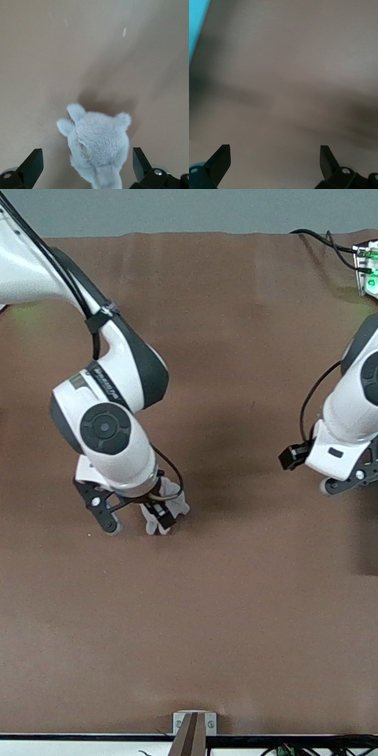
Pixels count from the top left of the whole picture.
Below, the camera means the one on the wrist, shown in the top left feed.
For alignment with the toy at (98, 146), would you move the gripper left or right?

Right

From this vantage point, how far off is the toy at (98, 146)?

Around 16.3 cm

